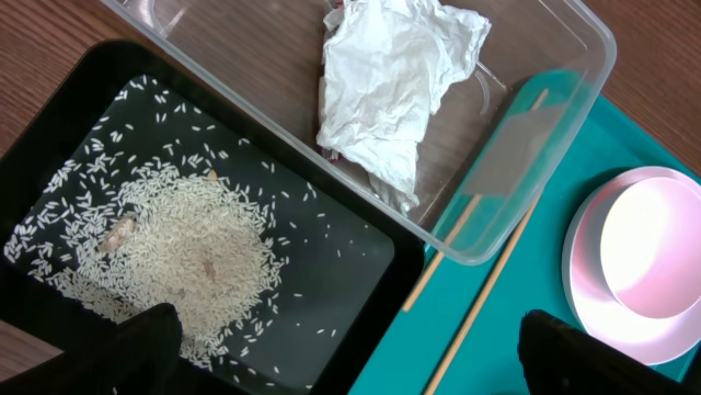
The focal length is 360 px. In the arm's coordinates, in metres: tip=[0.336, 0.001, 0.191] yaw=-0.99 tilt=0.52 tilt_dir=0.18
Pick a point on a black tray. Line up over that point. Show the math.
Black tray: pixel (49, 316)
Going straight down, the gripper lands at: (299, 243)
Error right in the image ~ -0.169 m
Error up in the image ~ -0.047 m
Image right, in the arm's axes = (cos(yaw), sin(yaw)) = (cos(-0.99), sin(-0.99)) = (0.549, -0.836)
Image up, in the arm's axes = (-sin(yaw), cos(yaw)) = (0.836, 0.549)
Move = error right * image right + error up * image up = -0.169 * (0.549, -0.836) + (-0.047) * (0.836, 0.549) = (-0.132, 0.115) m
New position = tip + move = (0.336, 0.001) + (-0.132, 0.115) = (0.204, 0.116) m
Length of the move = sqrt((-0.132)**2 + 0.115**2) = 0.175 m
Lined up before the move (within 0.02 m)? 0.175 >= 0.02, so no
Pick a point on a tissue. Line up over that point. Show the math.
Tissue: pixel (402, 47)
Going straight down, the gripper lands at: (299, 243)
Error right in the image ~ 0.069 m
Error up in the image ~ 0.145 m
Image right, in the arm's axes = (cos(yaw), sin(yaw)) = (cos(-0.99), sin(-0.99)) = (0.549, -0.836)
Image up, in the arm's axes = (-sin(yaw), cos(yaw)) = (0.836, 0.549)
Move = error right * image right + error up * image up = 0.069 * (0.549, -0.836) + 0.145 * (0.836, 0.549) = (0.159, 0.022) m
New position = tip + move = (0.336, 0.001) + (0.159, 0.022) = (0.495, 0.023) m
Length of the move = sqrt(0.159**2 + 0.022**2) = 0.161 m
Lined up before the move (within 0.02 m)? 0.161 >= 0.02, so no
